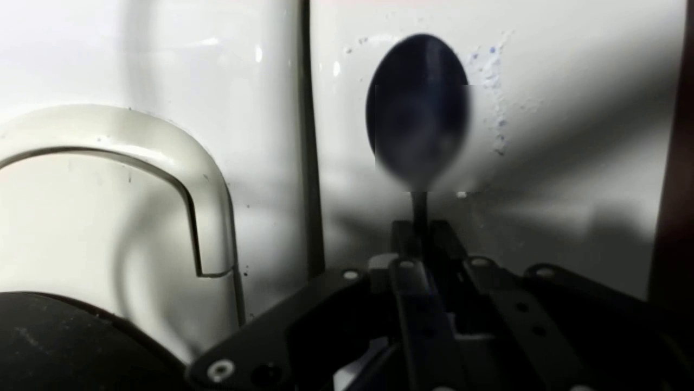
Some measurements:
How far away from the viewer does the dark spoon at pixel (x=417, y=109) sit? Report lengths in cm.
15.2
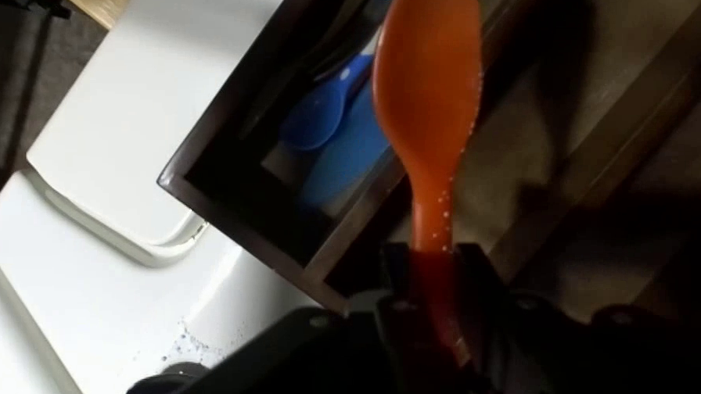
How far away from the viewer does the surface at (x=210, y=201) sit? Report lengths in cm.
22.9
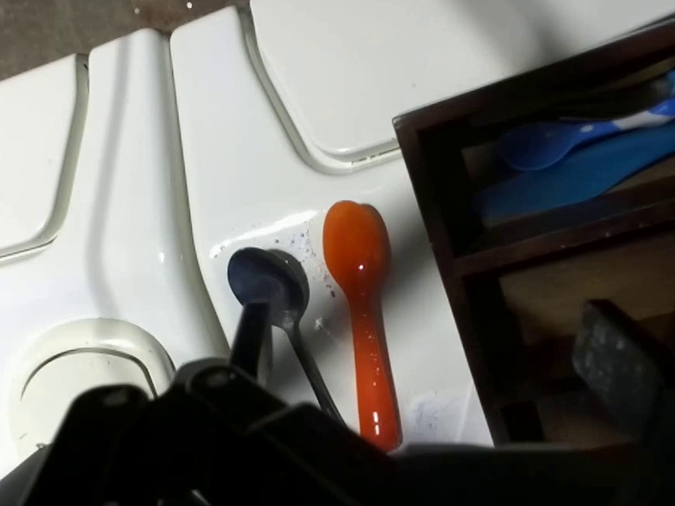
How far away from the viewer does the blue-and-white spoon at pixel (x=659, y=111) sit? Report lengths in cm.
25.9
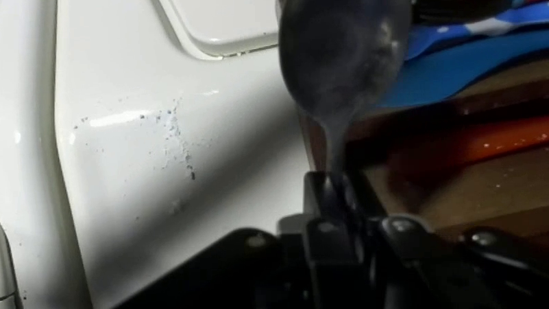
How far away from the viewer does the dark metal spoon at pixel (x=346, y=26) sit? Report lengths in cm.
14.3
